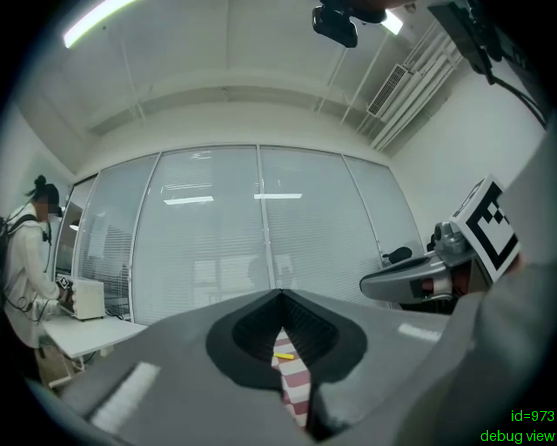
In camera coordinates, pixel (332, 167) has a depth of 132 cm.
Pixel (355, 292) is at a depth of 89 cm.
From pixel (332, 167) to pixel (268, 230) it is 102 cm.
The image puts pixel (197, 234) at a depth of 81 cm.
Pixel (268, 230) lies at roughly 93 cm from the camera.
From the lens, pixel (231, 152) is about 112 cm away.
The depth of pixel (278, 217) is 98 cm.
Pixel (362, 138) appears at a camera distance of 182 cm.
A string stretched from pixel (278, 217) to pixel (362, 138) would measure 221 cm.
